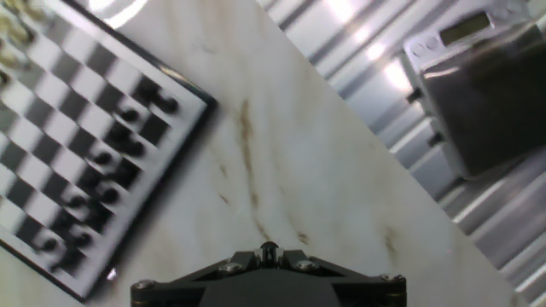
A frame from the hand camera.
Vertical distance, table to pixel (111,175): 0.7 inches
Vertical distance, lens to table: 13.4 inches
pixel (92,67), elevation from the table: 0.6 inches
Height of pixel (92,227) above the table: 0.6 inches
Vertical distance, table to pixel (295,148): 0.0 inches
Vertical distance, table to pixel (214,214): 0.0 inches
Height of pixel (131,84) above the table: 0.6 inches
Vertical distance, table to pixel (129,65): 0.6 inches
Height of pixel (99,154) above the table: 0.6 inches
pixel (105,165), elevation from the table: 0.7 inches
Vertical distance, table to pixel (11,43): 0.6 inches
